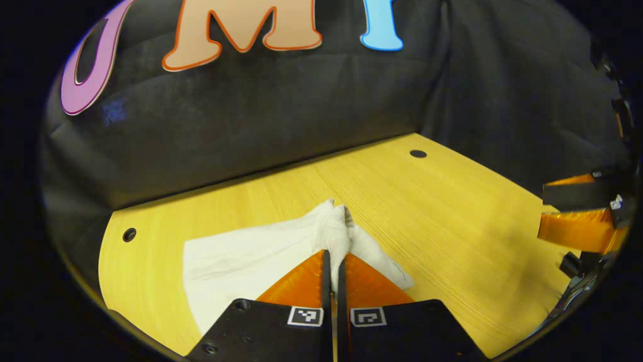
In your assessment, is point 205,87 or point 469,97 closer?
point 205,87

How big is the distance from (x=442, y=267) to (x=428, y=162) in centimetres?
33.6

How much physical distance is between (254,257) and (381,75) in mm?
532

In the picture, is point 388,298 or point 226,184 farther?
point 226,184

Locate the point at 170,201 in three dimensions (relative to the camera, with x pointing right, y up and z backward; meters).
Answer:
(-0.400, -0.071, -0.425)

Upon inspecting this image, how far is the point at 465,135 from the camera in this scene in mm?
552

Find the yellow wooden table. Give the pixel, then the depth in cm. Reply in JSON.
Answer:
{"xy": [452, 222], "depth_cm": 29.9}

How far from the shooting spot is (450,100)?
0.54 m

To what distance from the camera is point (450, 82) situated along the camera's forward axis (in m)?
0.51

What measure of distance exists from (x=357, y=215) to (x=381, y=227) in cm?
5.3

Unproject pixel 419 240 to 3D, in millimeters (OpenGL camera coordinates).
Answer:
(153, -111, -282)

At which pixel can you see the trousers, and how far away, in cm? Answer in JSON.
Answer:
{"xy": [249, 259], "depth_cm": 25.5}

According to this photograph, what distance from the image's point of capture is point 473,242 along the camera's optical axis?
0.25 m

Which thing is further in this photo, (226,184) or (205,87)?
(226,184)

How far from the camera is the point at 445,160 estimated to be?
482mm

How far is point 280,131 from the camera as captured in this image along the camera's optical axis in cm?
44.4

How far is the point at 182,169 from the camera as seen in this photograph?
400 millimetres

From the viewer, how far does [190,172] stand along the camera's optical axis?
0.41 metres

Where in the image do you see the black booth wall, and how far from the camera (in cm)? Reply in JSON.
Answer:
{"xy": [249, 126], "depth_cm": 40.8}

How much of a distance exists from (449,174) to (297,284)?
1.543ft
